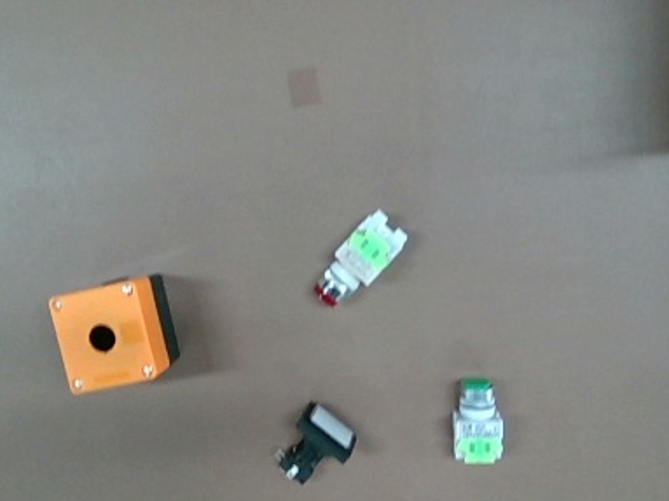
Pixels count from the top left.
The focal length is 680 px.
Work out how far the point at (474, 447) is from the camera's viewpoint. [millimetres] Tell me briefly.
Seen from the camera, the point at (474, 447) lies at a depth of 539mm.
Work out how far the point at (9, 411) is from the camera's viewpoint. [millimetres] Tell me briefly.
Seen from the camera, the point at (9, 411) lies at a depth of 593mm.
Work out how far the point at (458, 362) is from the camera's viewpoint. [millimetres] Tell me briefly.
Seen from the camera, the point at (458, 362) lies at a depth of 561mm.
